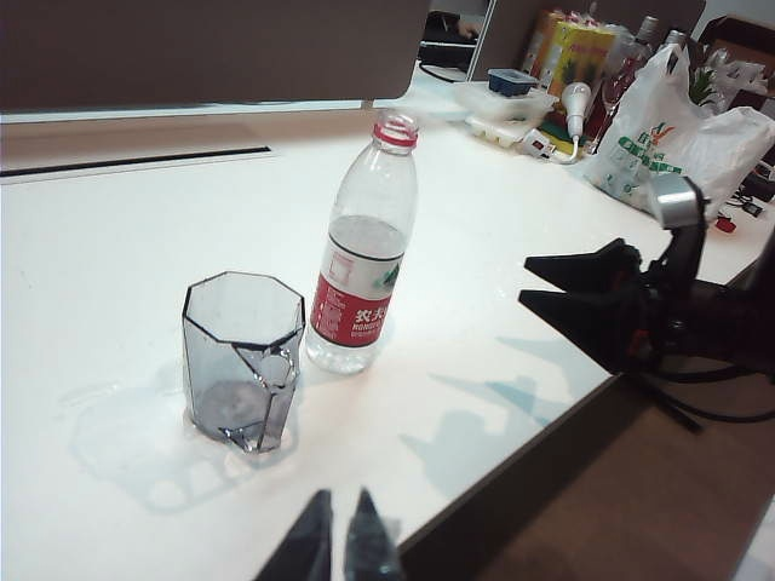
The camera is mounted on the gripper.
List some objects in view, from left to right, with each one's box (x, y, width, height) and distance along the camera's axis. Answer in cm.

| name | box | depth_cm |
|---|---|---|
| clear drinking glass | [183, 272, 122, 179] | 40.7 |
| plastic water bottle | [306, 110, 112, 264] | 39.9 |
| clear plastic container | [453, 81, 106, 40] | 112.5 |
| white power plug | [521, 128, 35, 31] | 110.7 |
| white plastic bag | [585, 45, 190, 175] | 99.8 |
| glass bottle | [587, 16, 72, 137] | 132.8 |
| clear drinking glass | [587, 68, 48, 86] | 131.2 |

